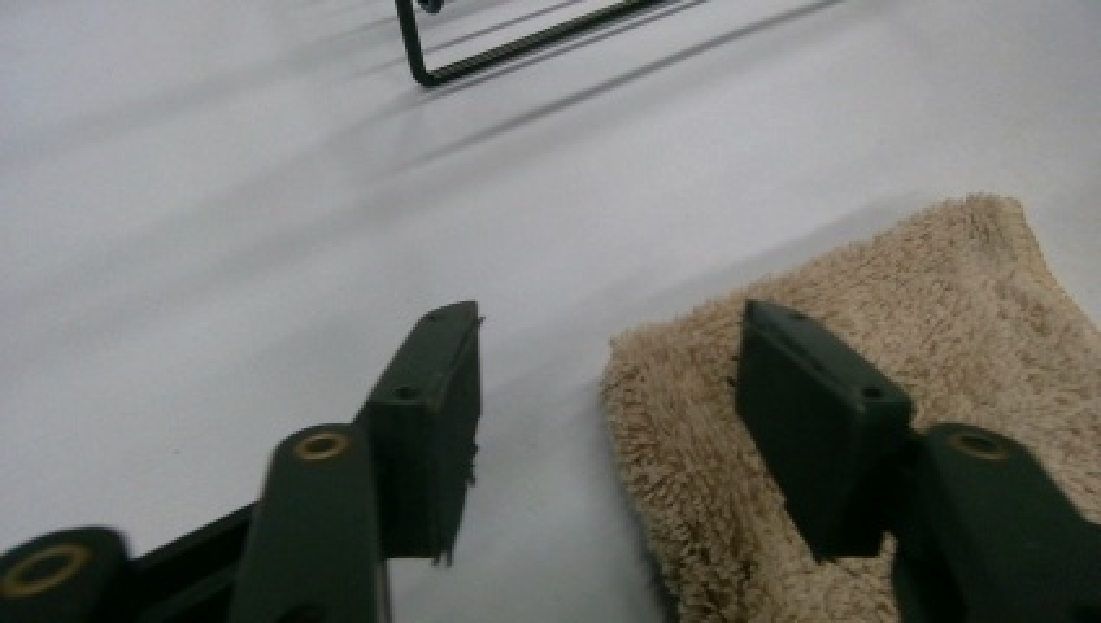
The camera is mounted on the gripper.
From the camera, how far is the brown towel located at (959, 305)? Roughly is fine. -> 0.14 metres
